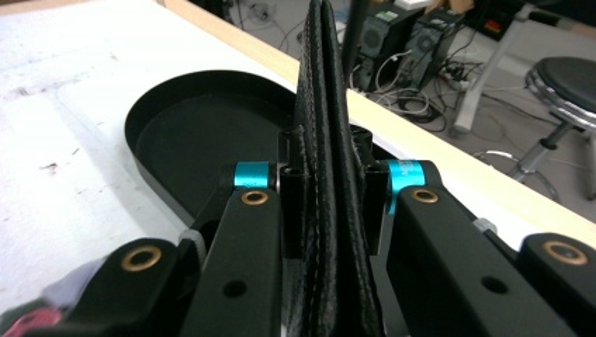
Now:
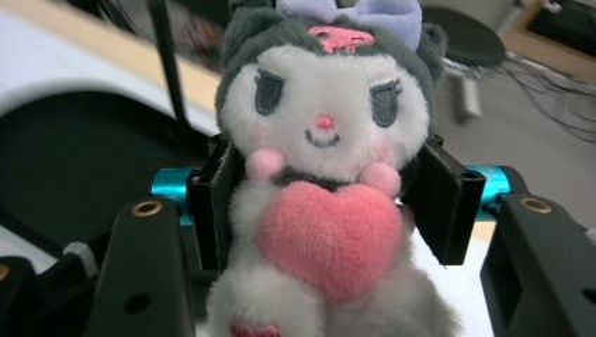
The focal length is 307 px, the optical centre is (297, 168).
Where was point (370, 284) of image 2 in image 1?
out of view
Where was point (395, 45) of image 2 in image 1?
out of view
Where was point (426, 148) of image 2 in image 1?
on the gripper
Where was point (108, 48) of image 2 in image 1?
[259, 57]
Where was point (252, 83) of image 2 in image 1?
out of view
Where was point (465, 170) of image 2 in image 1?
on the gripper
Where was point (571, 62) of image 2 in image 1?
out of view
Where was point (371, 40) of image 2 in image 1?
out of view
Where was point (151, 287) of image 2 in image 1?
on the gripper
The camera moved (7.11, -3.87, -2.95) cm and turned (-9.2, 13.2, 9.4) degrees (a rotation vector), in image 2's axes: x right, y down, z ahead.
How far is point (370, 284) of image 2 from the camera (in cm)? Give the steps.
Match in image 1: out of view, so can't triangulate
Depth by eye ~ 7.0 cm
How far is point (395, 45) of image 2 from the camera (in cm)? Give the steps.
Match in image 1: out of view, so can't triangulate
Depth by eye ~ 8.9 cm
